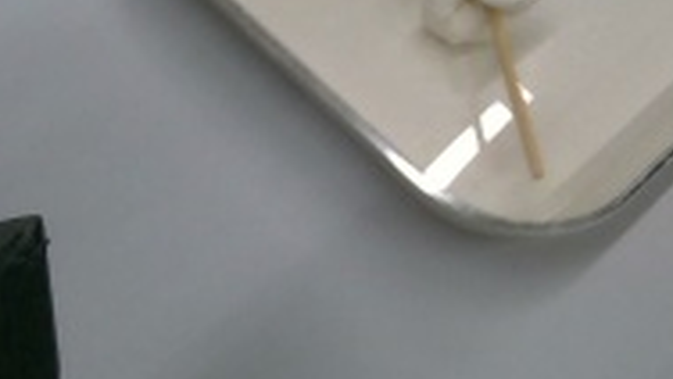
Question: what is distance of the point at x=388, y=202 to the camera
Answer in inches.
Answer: About 6.8 in.

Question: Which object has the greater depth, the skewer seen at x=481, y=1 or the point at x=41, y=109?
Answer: The skewer seen at x=481, y=1.

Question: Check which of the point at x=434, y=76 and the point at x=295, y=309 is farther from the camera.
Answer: The point at x=434, y=76.

